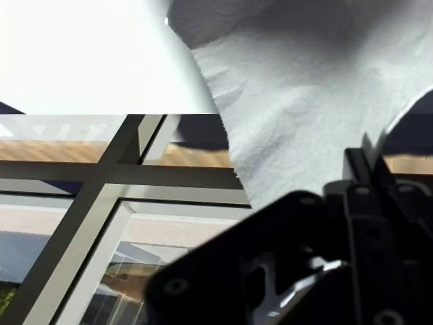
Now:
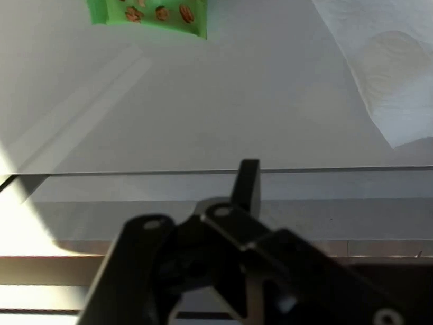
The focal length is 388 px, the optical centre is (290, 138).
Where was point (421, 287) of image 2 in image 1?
on the gripper
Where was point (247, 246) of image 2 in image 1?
on the gripper
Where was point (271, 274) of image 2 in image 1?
on the gripper
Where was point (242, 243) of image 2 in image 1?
on the gripper
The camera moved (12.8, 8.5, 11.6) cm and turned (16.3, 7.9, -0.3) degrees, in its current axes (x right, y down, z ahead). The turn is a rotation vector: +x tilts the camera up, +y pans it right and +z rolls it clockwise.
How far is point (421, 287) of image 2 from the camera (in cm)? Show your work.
Match in image 1: it moves with the camera, so can't triangulate
Estimated depth ≈ 8.8 cm
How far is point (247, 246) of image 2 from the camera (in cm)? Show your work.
Match in image 1: it moves with the camera, so can't triangulate
Estimated depth ≈ 9.4 cm
